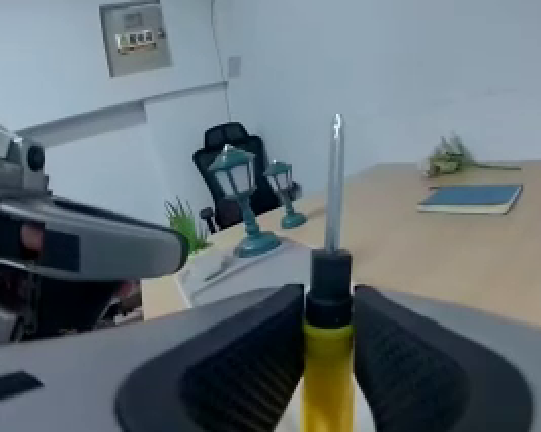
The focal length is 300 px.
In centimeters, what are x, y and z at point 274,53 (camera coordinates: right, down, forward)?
(0.0, -97.0, 167.9)

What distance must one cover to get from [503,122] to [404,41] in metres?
0.455

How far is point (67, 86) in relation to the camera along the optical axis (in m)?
1.915

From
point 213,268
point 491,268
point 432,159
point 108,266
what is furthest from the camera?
point 432,159

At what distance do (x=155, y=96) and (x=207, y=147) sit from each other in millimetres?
571

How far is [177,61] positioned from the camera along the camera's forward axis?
2.161 meters

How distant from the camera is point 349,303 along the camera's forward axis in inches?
4.40

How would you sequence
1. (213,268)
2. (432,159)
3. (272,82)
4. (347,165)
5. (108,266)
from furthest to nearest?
(272,82), (347,165), (432,159), (213,268), (108,266)

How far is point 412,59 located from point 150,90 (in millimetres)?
1920

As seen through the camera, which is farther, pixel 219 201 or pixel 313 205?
pixel 219 201

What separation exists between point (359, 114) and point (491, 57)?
0.651m

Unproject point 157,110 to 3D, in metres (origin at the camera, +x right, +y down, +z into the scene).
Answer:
(-0.879, -0.756, 2.200)

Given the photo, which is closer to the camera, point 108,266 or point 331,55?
point 108,266

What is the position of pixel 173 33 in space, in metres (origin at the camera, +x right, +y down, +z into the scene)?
(-0.817, -1.372, 2.106)

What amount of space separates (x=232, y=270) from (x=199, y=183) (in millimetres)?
1987

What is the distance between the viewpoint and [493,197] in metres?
0.551

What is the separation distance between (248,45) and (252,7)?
0.941 ft

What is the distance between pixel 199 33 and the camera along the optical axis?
2.171 m

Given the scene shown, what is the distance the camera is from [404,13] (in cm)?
82.3

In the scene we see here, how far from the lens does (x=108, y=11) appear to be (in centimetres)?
189.7

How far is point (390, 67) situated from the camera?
3.246 feet

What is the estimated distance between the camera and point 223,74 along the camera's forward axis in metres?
2.301

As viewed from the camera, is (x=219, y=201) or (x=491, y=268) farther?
(x=219, y=201)
